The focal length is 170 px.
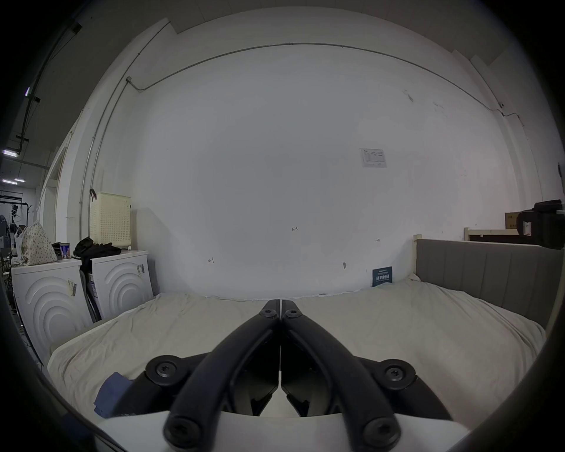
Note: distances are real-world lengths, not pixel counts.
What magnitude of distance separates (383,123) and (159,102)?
2457 millimetres

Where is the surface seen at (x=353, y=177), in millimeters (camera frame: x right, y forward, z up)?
(524, 1137, 368)

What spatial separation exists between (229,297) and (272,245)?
52.1cm

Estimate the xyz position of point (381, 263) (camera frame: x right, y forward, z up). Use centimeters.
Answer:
(74.7, 110.7, -27.4)

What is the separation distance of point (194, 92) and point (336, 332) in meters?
2.303

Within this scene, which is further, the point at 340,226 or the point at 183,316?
the point at 340,226

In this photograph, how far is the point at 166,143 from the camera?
48.64 inches

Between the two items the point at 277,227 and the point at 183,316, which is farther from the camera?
the point at 277,227

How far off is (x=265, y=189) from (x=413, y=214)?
3.956ft

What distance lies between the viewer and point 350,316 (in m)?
0.704

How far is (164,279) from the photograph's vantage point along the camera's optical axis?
1.208m

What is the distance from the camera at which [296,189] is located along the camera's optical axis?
1.156 meters

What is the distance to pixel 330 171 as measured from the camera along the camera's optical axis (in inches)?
45.15

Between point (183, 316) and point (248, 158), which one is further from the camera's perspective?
point (248, 158)

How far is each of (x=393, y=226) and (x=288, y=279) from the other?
2.944 feet

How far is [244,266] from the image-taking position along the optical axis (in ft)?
3.807

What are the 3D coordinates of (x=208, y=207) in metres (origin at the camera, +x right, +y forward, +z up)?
(-0.562, 1.189, 0.147)

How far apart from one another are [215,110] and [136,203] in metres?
1.197

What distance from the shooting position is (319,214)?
1.144m

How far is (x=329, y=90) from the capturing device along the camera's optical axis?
1.159 m

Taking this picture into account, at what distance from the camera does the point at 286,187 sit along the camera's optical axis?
3.804 ft
